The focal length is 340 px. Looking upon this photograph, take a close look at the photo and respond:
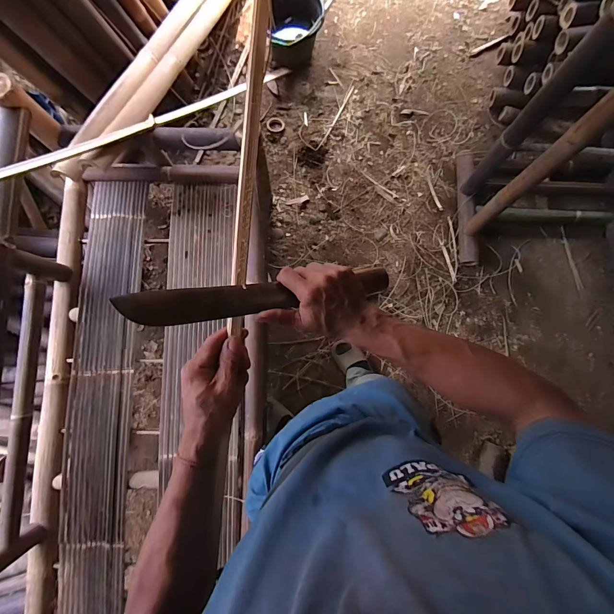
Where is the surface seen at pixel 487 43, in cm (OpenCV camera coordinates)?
(81.9, -119.8, 153.1)

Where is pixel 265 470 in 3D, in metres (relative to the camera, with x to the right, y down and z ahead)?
(-0.065, 0.257, 0.529)

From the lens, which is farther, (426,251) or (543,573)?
(426,251)

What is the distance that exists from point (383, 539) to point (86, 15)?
60.84 inches

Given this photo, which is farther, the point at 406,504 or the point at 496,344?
the point at 496,344

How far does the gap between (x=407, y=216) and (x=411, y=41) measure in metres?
0.822

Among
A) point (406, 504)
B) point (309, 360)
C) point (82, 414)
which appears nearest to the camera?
point (406, 504)

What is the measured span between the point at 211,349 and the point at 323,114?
1.485 m

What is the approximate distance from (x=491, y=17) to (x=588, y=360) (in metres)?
1.579

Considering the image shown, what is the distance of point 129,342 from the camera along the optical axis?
108.2 cm

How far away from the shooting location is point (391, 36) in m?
1.557

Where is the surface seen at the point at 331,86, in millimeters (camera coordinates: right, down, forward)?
(111, -1009, 1542)

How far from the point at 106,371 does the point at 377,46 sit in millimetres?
1773

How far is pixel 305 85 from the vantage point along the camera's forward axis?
1.547m

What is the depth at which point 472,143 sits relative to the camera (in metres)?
1.511

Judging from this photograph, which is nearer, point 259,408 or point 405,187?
point 259,408

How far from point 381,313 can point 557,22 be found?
1564 mm

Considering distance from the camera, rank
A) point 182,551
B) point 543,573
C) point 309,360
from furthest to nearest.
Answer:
point 309,360, point 182,551, point 543,573

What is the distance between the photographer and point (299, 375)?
1.401 meters

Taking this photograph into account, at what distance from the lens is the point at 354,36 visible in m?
1.558

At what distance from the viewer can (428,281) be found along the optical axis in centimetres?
145.3

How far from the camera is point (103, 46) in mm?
1130

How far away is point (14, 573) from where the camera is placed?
4.012ft
